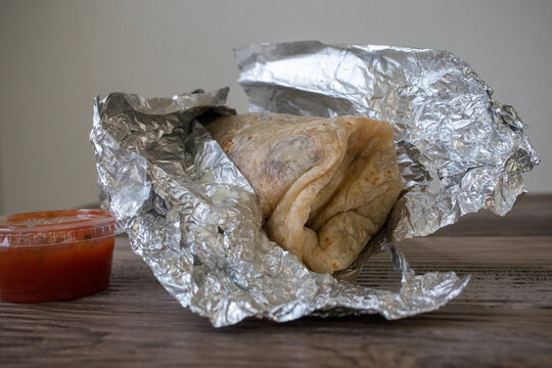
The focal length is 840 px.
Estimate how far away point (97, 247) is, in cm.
46.2
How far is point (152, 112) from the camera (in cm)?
50.2
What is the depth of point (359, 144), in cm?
44.2
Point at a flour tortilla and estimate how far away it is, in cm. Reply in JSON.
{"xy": [315, 179], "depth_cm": 41.6}
